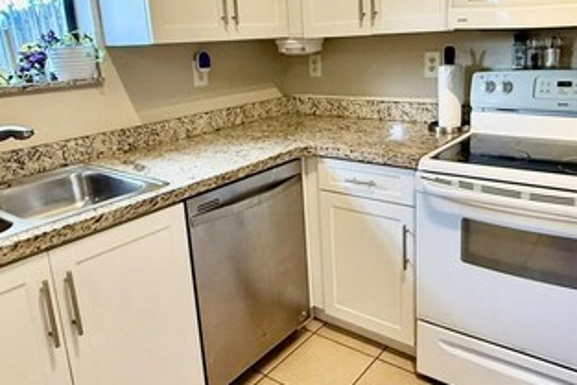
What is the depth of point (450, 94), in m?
2.041
